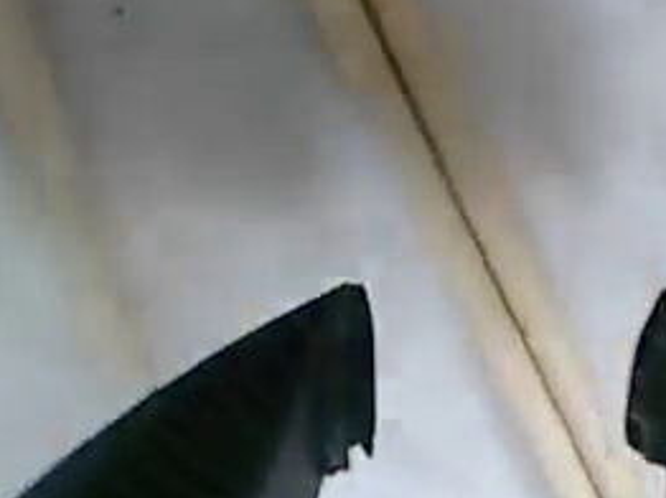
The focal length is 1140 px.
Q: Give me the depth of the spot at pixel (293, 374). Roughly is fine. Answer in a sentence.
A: It's about 120 millimeters away.
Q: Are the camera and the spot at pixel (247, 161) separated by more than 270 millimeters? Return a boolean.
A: False
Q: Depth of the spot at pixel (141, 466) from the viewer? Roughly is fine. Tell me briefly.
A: Somewhere near 106 millimeters.
